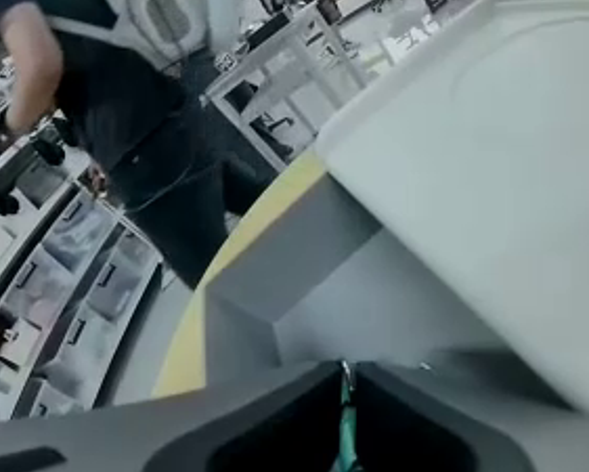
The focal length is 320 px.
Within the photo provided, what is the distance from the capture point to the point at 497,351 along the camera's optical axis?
11.7 centimetres

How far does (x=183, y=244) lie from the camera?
819 mm

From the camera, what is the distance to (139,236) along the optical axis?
2.336 m

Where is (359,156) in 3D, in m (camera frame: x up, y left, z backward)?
(0.033, -0.026, -0.123)

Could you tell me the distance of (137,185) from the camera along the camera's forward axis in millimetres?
719

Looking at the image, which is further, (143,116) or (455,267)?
(143,116)

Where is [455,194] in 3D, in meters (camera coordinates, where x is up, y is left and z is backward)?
(0.011, -0.045, -0.080)

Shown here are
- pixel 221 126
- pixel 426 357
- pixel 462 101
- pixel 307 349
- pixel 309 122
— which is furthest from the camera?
pixel 309 122

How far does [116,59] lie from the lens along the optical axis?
60.4 cm

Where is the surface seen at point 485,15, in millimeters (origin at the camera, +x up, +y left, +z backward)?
(119, -99, -126)

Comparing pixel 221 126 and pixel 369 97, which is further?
pixel 221 126

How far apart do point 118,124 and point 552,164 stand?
30.77 inches

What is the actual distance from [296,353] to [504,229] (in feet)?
0.464

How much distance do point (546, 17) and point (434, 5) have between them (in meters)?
3.532

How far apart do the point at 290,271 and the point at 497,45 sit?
0.163 metres

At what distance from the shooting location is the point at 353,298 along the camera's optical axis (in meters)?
0.174

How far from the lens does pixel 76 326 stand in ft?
5.778

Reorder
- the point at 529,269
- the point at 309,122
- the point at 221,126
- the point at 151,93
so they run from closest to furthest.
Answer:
the point at 529,269 → the point at 151,93 → the point at 221,126 → the point at 309,122

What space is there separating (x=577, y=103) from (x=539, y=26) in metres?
0.068

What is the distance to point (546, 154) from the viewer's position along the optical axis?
0.066 metres

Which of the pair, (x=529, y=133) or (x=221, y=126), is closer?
(x=529, y=133)

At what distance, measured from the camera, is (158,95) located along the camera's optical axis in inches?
26.47
